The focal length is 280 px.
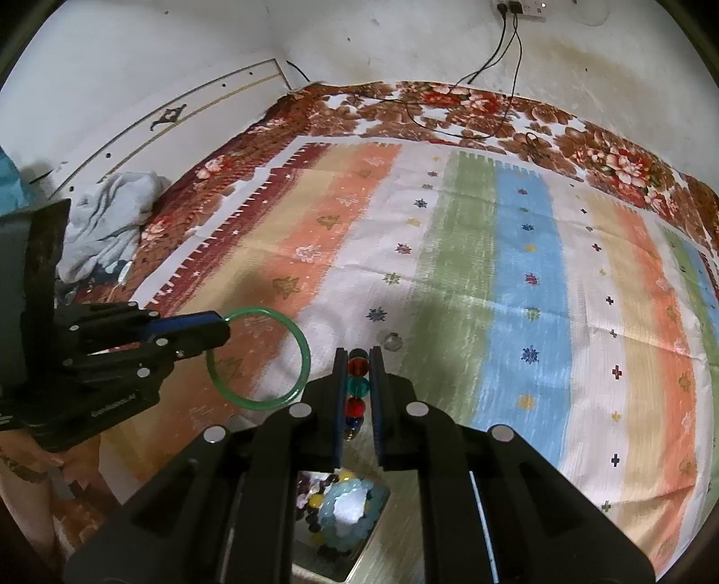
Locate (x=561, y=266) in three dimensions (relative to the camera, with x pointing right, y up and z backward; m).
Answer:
(0.306, 0.037, -0.337)

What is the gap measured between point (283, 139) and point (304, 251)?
0.498 meters

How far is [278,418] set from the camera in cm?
7.0

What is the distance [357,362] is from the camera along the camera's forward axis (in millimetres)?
113

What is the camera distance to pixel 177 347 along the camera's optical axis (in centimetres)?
13.2

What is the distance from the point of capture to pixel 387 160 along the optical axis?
0.557 meters

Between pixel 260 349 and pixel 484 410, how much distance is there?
25.6cm

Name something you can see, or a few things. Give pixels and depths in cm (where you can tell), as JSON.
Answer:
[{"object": "multicoloured bead bracelet", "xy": [358, 387]}, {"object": "grey garment", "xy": [108, 216]}, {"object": "striped cloth", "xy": [517, 279], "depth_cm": 33.6}]

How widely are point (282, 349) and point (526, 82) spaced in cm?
107.1

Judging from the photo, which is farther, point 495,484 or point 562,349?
point 562,349

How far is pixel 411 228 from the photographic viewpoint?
1.362ft

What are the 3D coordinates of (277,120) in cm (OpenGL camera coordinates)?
(-28.8, 59.4, -80.1)

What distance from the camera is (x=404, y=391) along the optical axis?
8.7cm

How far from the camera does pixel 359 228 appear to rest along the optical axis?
0.424 metres

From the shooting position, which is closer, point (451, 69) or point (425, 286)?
point (425, 286)

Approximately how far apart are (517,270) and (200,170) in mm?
806

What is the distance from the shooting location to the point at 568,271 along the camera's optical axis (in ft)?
1.083

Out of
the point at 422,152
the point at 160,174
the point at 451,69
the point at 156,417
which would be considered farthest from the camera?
the point at 451,69
